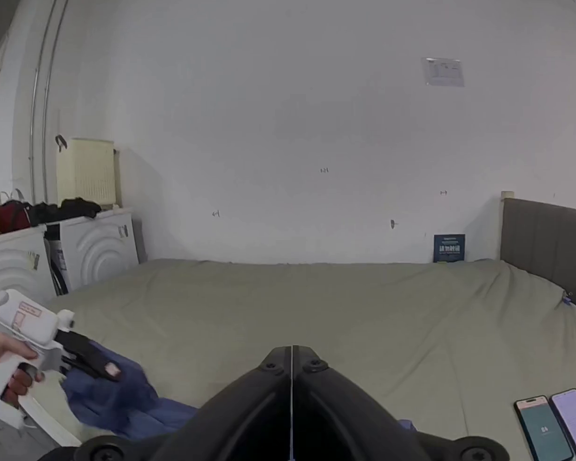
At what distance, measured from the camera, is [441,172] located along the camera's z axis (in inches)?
46.78

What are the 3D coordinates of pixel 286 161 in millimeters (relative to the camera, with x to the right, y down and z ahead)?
(-8, -367, 1384)

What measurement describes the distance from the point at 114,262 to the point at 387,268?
1541 millimetres

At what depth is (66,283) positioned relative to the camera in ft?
3.556

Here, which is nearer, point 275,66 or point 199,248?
point 275,66

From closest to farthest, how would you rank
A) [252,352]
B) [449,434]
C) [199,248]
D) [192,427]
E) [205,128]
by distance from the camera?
[192,427] → [449,434] → [252,352] → [205,128] → [199,248]

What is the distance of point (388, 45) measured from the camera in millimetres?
1130

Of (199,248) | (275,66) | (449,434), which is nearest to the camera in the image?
(449,434)

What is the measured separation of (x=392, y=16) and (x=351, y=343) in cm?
159.2

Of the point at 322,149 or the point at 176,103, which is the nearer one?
the point at 322,149

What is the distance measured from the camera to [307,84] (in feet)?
4.204

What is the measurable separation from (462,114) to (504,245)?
696mm

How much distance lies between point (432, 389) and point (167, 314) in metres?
0.792

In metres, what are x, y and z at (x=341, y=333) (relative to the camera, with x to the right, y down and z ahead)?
(0.142, 0.271, 0.658)

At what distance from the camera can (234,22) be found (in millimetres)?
1304

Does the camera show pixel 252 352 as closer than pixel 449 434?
No

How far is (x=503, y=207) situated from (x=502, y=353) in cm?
93.2

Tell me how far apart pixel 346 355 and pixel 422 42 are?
1517 millimetres

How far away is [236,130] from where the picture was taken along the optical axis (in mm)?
1425

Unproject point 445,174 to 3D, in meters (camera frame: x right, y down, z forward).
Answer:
(0.798, -0.289, 1.183)

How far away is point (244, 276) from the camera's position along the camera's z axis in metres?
1.188

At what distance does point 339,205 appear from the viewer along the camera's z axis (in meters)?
1.352

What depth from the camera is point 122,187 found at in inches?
68.00
